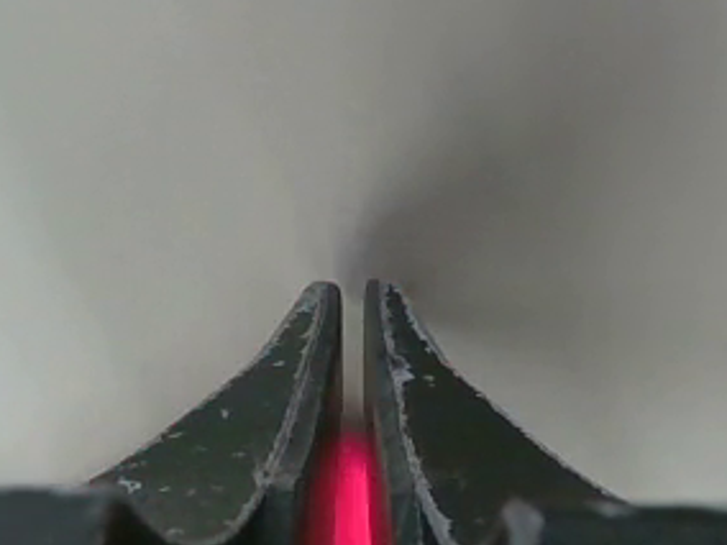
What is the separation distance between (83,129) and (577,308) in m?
0.084

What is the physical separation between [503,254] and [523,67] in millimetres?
28

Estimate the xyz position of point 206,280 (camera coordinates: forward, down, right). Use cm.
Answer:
(16.6, 0.1, -2.6)

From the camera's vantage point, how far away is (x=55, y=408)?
18.9 cm

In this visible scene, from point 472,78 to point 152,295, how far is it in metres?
0.068

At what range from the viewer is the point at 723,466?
0.477 feet

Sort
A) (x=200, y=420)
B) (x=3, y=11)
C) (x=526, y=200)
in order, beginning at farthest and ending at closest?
(x=3, y=11) → (x=526, y=200) → (x=200, y=420)

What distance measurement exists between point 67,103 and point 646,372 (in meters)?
0.100

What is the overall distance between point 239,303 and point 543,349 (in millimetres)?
50

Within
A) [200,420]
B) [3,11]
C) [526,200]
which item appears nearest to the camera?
[200,420]

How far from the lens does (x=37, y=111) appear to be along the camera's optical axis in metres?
0.166

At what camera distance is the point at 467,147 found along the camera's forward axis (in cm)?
14.1

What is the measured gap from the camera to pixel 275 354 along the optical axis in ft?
0.368

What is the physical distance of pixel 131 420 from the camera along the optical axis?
18.3 cm

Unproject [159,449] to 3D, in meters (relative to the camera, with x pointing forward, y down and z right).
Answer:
(0.088, 0.015, -0.017)

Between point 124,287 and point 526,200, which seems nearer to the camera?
point 526,200

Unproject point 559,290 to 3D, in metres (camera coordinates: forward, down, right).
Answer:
(0.145, 0.002, 0.028)

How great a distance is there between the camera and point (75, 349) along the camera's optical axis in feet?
0.596

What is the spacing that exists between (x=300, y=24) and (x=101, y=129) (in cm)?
4.1

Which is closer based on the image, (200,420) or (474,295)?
(200,420)

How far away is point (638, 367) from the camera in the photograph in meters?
0.144

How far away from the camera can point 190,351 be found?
17.3 cm
